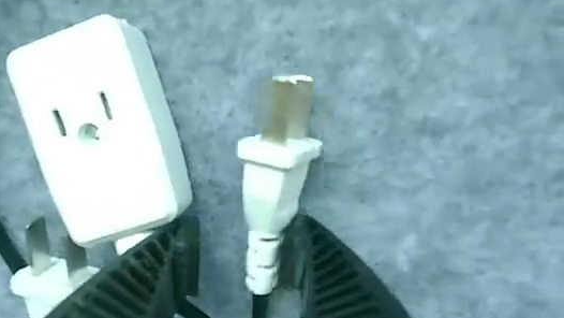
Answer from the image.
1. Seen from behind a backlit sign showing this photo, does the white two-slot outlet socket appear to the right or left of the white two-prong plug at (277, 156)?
right
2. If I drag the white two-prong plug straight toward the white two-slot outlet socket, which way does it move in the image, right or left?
left
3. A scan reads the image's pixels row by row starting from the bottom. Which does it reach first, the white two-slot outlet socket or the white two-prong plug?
the white two-prong plug
